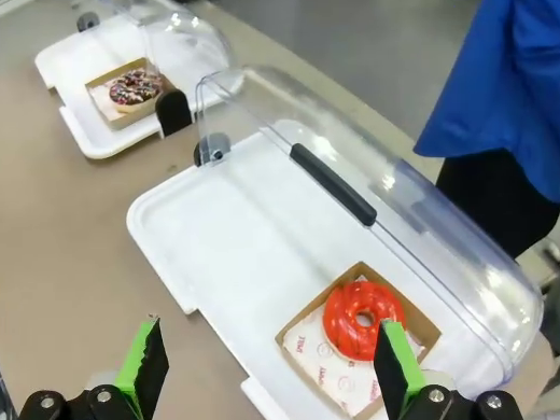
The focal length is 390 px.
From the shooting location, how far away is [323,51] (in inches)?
92.27

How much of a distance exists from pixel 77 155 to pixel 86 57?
313 mm

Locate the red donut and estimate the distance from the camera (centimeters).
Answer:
[362,320], 41.7 centimeters

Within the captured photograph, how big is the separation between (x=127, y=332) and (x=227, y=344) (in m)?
0.125

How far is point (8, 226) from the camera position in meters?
0.494

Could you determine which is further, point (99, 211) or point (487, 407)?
point (99, 211)

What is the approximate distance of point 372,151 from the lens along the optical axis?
359 mm

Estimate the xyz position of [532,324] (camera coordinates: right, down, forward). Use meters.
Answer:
(0.211, 0.093, 0.266)

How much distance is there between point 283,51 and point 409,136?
956 mm

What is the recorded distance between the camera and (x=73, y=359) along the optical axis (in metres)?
0.394

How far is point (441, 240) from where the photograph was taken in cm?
29.6

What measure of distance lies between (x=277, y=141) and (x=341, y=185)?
87mm

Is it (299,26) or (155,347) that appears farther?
(299,26)

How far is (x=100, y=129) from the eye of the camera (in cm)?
60.0

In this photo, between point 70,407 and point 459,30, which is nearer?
point 70,407

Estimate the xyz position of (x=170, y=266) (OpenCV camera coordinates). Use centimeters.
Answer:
(-13.5, 7.0, 46.5)

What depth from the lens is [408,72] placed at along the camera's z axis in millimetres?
2274

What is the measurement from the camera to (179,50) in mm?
575
